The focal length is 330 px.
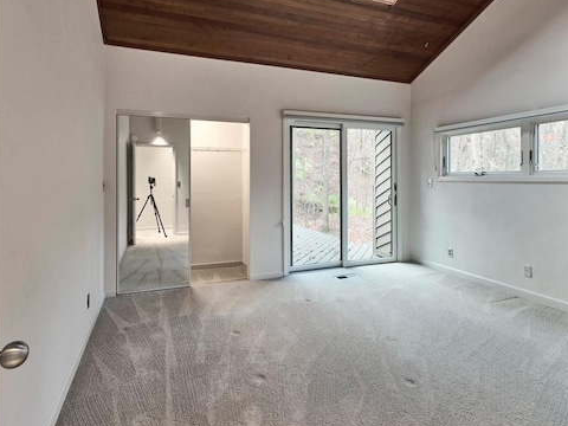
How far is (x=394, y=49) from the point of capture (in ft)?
14.1

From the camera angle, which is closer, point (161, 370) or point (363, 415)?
point (363, 415)

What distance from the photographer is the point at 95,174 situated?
9.49 feet

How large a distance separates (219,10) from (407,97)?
3043 millimetres

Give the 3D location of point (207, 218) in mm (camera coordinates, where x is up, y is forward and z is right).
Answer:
(-76, 4729, -1119)

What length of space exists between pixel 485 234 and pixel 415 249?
1.17 meters

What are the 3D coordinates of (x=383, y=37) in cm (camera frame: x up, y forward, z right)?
(217, 410, 122)

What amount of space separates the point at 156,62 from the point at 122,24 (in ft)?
1.58

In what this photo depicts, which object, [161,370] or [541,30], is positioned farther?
[541,30]

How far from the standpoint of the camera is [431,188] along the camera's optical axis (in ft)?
15.5

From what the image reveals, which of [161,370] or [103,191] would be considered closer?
[161,370]

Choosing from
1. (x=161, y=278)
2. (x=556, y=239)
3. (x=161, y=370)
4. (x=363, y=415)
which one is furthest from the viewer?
(x=161, y=278)

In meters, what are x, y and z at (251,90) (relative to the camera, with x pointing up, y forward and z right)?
(1.52, 4.06, -0.41)

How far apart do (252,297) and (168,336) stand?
1106mm

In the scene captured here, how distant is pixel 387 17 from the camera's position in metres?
3.84

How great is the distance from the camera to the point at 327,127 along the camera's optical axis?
179 inches

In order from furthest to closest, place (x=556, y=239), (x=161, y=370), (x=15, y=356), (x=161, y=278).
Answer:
(x=161, y=278) → (x=556, y=239) → (x=161, y=370) → (x=15, y=356)

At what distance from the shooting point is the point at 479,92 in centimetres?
401

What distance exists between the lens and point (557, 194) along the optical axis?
10.9 ft

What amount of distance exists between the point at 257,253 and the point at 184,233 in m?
0.96

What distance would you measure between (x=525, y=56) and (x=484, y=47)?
0.53 m

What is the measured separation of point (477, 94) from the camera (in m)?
4.04

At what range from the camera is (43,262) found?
4.84ft
